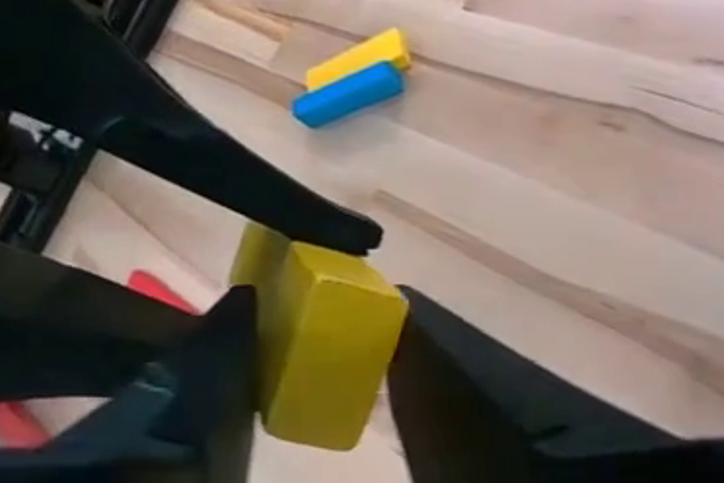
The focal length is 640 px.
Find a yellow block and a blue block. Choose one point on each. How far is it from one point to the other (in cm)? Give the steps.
Yellow block: pixel (382, 47), depth ≈ 43.4 cm
Blue block: pixel (368, 86), depth ≈ 42.6 cm
Difference across the image ≈ 3.0 cm
Depth difference = 43.4 - 42.6 = 0.8 cm
Total distance = √(difference across the image² + depth difference²) = √(3.0² + 0.8²) = 3.1 cm
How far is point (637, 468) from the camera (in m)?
0.046
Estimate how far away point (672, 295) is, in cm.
31.0
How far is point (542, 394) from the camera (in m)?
0.068
